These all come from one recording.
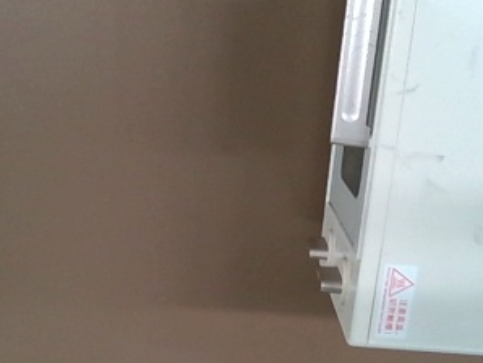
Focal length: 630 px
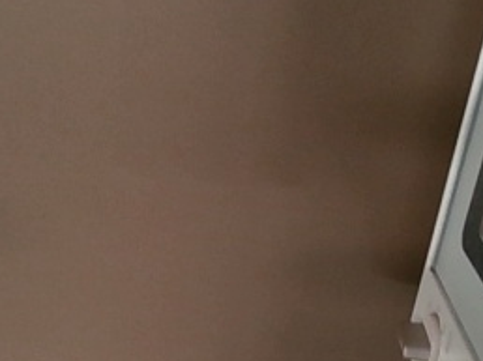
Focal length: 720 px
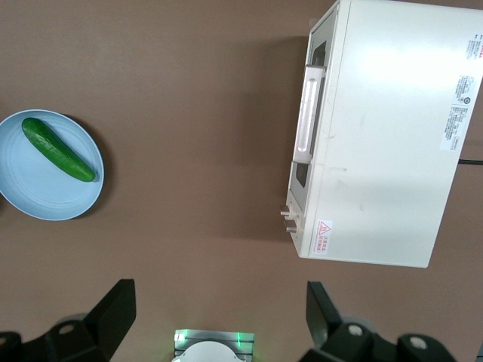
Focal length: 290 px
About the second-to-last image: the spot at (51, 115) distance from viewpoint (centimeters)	47
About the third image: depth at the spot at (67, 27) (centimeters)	53
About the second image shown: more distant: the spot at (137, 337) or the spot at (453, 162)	spot at (137, 337)
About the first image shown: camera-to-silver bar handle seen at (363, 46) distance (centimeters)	41
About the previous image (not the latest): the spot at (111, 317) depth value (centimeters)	52
